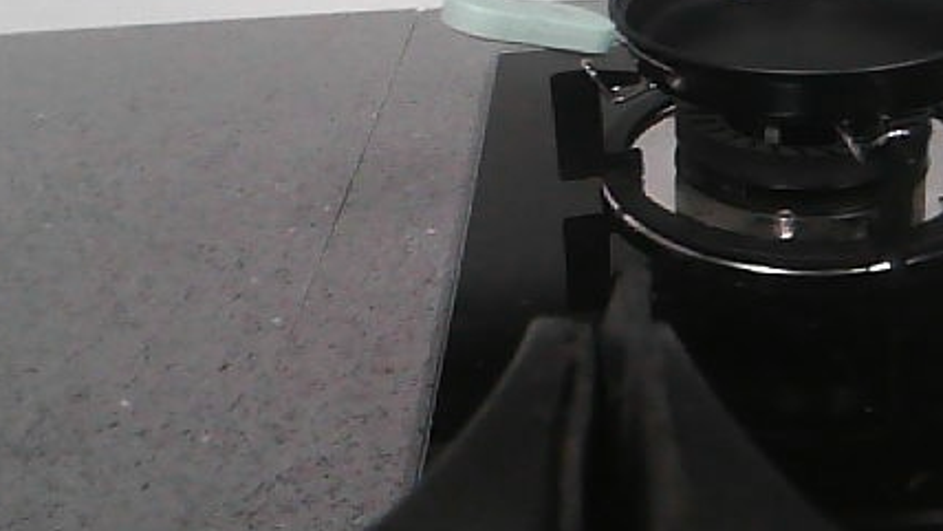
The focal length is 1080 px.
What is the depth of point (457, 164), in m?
0.529
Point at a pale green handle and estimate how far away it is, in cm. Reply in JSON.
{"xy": [505, 18], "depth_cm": 36.6}
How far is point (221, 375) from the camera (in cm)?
38.7
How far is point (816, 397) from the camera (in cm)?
35.2
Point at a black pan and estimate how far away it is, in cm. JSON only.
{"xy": [783, 25], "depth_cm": 50.2}
